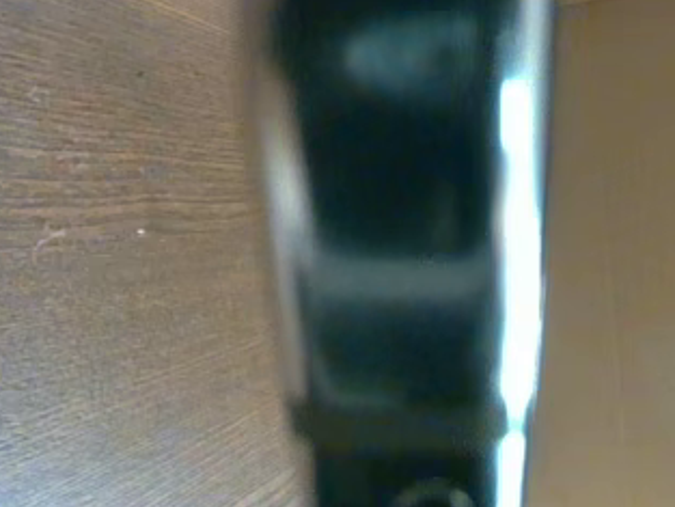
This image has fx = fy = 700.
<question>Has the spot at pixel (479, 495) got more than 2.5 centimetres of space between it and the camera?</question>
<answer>Yes</answer>
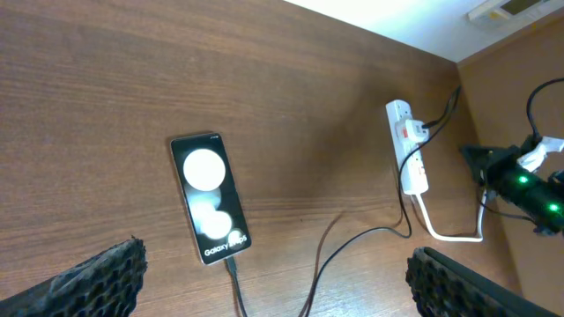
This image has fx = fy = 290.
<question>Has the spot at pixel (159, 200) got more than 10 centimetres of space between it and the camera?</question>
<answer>Yes</answer>
